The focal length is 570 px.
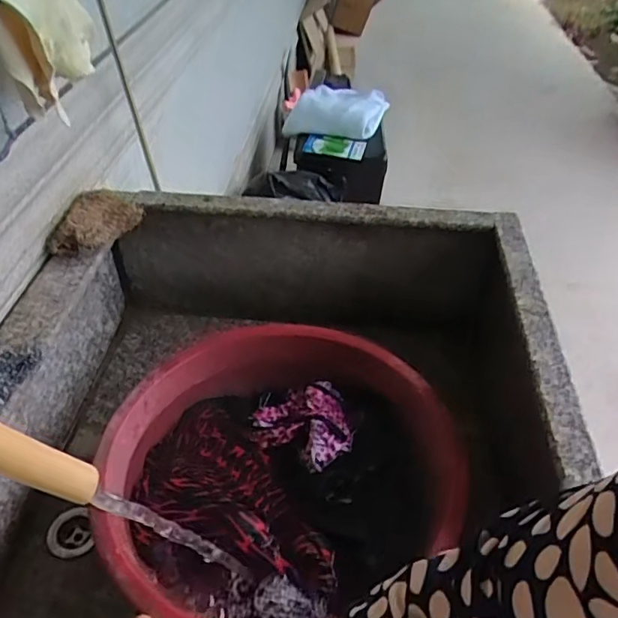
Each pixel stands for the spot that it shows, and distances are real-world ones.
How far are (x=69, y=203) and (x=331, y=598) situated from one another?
54.6 cm

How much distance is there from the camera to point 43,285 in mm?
646

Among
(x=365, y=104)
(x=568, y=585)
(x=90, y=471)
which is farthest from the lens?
(x=365, y=104)

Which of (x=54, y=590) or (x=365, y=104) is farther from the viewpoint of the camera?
(x=365, y=104)

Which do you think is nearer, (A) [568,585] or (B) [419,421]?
(A) [568,585]

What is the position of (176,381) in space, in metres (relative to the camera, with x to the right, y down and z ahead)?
(-0.157, 0.086, 0.673)

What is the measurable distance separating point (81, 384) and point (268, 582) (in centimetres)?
39.4

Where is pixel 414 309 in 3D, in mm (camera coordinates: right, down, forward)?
(174, 1, 937)

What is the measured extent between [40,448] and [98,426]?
483mm

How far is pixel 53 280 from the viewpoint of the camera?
2.143 ft

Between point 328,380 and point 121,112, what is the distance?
1.528ft

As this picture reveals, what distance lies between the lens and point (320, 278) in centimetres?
87.7

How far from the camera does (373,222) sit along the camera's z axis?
76.1 cm

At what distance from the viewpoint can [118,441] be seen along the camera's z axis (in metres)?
0.61

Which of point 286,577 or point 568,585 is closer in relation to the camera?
point 568,585

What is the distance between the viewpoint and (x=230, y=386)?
0.71 metres

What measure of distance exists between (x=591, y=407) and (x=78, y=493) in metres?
1.53

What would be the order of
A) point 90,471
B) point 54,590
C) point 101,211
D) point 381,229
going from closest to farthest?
point 90,471 → point 54,590 → point 101,211 → point 381,229

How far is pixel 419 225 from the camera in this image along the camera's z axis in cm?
77.0

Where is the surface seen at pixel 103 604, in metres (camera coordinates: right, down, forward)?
(-0.218, 0.314, 0.602)

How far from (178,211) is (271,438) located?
337 mm

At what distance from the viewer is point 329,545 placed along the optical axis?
559 mm

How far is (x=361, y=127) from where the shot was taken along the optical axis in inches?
75.79
